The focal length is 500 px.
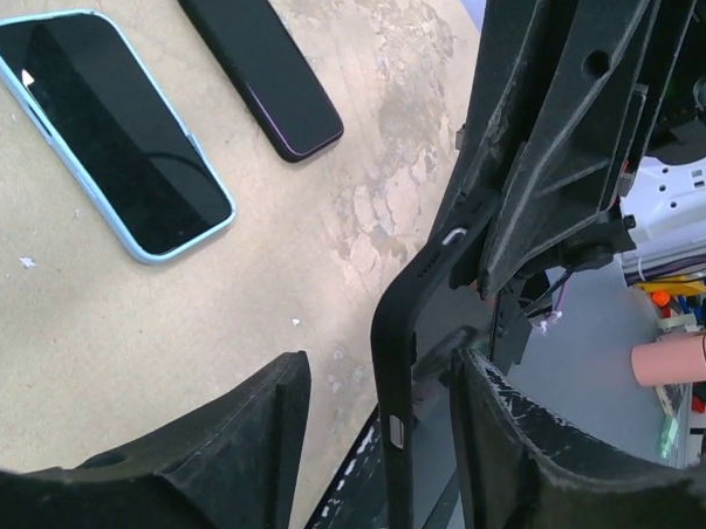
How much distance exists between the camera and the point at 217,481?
0.07 meters

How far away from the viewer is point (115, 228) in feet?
1.00

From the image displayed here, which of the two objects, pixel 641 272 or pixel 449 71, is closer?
pixel 449 71

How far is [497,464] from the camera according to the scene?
79mm

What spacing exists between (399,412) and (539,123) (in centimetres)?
10.0

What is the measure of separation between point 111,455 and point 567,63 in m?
0.16

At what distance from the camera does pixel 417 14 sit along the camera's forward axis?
598 mm

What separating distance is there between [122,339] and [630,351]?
732mm

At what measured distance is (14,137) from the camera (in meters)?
0.29

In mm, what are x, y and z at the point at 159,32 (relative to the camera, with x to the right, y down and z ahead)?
(-132, -160, 365)

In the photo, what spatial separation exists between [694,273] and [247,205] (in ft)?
2.48

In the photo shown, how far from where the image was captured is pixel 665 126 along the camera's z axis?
259 millimetres

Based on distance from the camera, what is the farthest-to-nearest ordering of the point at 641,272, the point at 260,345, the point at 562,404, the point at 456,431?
1. the point at 641,272
2. the point at 562,404
3. the point at 260,345
4. the point at 456,431

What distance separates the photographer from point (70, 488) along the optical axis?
0.04 m

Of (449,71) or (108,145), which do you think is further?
(449,71)

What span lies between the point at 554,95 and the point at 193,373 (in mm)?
259

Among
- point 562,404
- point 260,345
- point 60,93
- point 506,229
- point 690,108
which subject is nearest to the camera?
point 506,229

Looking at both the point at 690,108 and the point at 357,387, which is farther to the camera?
the point at 357,387

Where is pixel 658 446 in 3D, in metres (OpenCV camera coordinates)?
(0.479, 0.286, 0.731)

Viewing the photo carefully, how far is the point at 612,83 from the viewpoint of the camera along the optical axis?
16.5 cm

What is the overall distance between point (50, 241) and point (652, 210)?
0.46 metres

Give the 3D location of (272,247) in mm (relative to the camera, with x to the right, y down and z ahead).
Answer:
(-58, -12, 379)

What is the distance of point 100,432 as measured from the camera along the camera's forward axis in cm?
27.8
